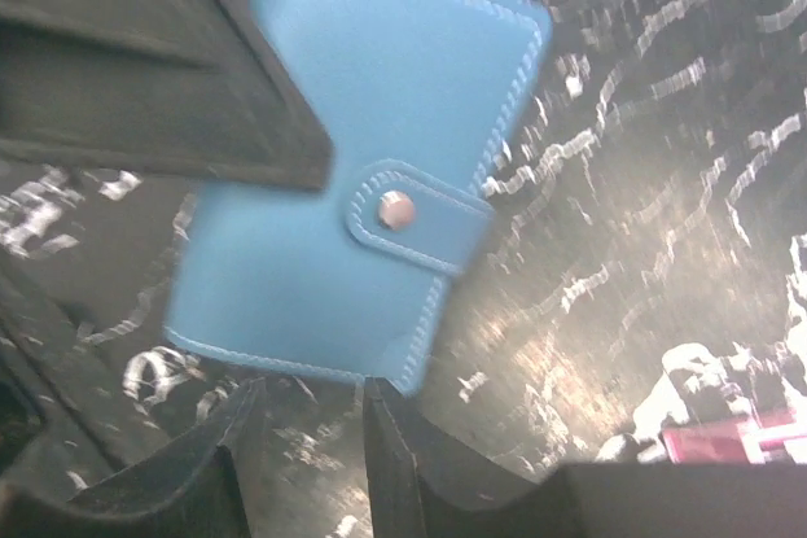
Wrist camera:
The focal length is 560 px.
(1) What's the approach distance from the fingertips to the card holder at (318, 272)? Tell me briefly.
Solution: 2.0 cm in the pointing direction.
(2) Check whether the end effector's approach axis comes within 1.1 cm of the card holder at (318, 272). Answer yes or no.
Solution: no
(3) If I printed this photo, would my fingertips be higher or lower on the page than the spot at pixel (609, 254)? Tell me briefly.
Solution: The fingertips are lower in the photo.
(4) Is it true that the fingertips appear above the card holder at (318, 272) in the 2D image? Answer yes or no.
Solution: No.
